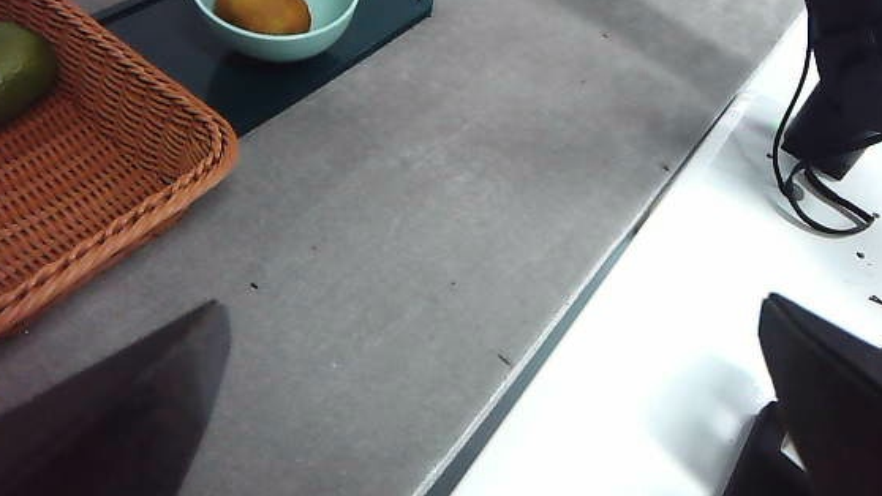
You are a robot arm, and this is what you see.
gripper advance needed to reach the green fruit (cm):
33.2
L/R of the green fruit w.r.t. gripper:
left
